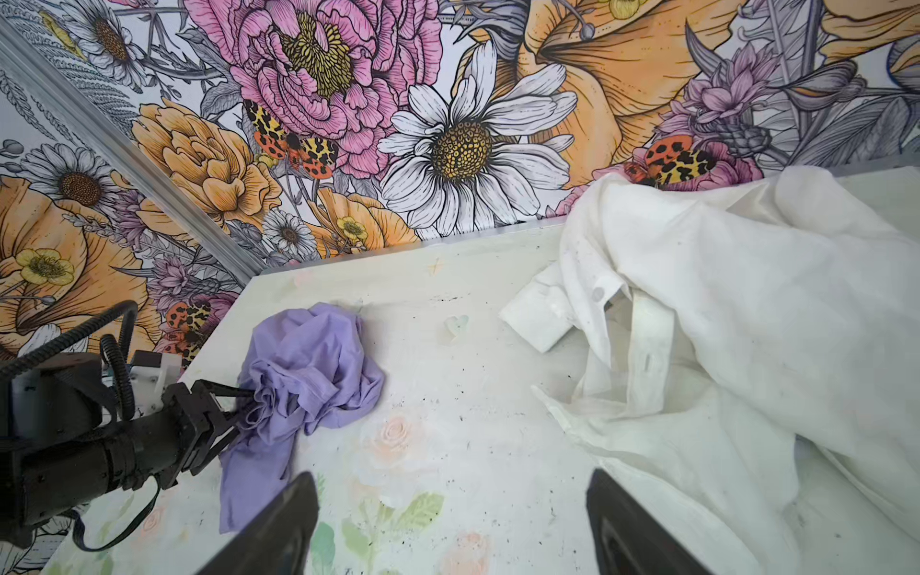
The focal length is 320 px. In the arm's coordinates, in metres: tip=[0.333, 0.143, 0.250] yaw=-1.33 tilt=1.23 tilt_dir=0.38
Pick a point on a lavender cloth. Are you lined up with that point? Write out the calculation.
Lavender cloth: at (311, 374)
Spot straight below the gripper: (556, 571)
Offset right in the picture ≈ -0.255 m
Offset up in the picture ≈ 0.190 m
Picture right, in the arm's axes = (cos(yaw), sin(yaw)) = (cos(-1.33), sin(-1.33)) = (0.238, -0.971)
Picture up, in the arm's axes = (-sin(yaw), cos(yaw)) = (0.971, 0.238)
Move = offset right × picture right + offset up × picture up = -0.255 × (0.238, -0.971) + 0.190 × (0.971, 0.238) = (0.124, 0.293) m
Goal = tip + move = (0.333, 0.143) + (0.124, 0.293) = (0.457, 0.436) m
Length of the move = √(0.124² + 0.293²) = 0.318 m
Lined up (within 0.02 m)? 0.318 ≥ 0.02, so no
